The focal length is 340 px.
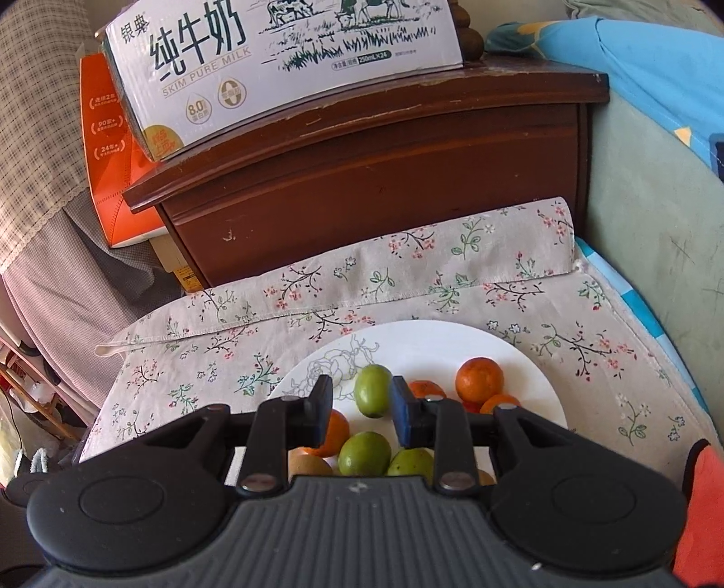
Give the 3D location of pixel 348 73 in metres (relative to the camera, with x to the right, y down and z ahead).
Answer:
(-0.009, -0.215, 0.261)

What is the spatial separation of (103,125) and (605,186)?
0.664m

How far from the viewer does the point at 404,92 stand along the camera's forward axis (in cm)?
22.2

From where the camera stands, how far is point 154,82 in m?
0.251

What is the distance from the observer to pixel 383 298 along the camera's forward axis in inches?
12.31

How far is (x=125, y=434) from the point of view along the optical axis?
0.859 feet

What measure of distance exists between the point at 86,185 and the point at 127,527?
23.08 inches

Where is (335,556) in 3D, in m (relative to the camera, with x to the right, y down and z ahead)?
(-0.003, 0.037, 0.039)

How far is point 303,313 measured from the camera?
1.078 feet

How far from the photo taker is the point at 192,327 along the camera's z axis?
13.57 inches

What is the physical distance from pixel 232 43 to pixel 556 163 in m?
0.336

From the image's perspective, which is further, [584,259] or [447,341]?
[584,259]

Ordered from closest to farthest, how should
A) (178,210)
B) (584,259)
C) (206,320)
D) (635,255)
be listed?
1. (635,255)
2. (584,259)
3. (178,210)
4. (206,320)

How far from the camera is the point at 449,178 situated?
285 millimetres

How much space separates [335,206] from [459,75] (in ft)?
0.540

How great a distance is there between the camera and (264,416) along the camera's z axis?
0.085m

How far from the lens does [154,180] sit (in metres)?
0.265

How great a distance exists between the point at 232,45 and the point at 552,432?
36.9cm

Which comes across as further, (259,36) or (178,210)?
(178,210)

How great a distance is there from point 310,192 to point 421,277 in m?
0.129

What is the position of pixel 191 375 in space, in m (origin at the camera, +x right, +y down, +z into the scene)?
(-0.166, 0.070, 0.304)

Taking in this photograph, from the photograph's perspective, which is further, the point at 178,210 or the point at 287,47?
the point at 178,210

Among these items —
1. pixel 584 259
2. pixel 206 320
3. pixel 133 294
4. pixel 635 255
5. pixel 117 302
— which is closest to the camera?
pixel 635 255
